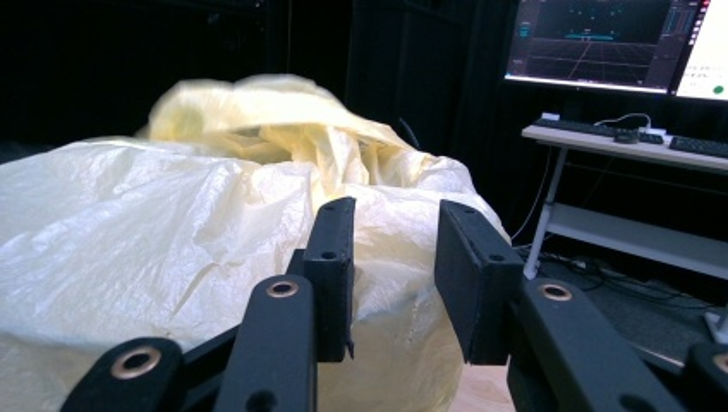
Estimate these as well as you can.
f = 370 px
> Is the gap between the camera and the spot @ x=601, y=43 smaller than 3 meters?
Yes
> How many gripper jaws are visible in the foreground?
Two jaws.
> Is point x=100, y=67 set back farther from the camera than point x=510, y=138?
No
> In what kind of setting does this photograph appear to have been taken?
An indoor workspace.
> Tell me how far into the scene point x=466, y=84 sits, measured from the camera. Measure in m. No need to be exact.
2.0
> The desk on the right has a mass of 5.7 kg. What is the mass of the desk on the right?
The desk on the right has a mass of 5.7 kg.
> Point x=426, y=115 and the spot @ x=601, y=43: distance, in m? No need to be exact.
0.7
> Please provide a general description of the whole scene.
A black two-jawed gripper is positioned in front of a large, crinkled, pale plastic bag with yellowish material at its top. To the right, a desk with light-coloured legs holds keyboards and a mouse, with a lit display above it. The background is largely dark.
